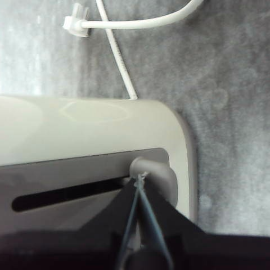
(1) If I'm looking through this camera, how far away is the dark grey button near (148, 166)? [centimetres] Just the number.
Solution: 14.8
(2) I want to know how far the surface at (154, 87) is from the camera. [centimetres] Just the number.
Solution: 23.9
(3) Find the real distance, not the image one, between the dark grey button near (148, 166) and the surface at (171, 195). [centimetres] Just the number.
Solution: 2.3
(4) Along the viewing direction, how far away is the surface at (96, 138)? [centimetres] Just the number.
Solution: 14.1
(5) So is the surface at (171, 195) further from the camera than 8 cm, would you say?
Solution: Yes.
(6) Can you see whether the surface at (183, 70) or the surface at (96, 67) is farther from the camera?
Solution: surface at (96, 67)
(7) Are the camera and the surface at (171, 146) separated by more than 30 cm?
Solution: No.
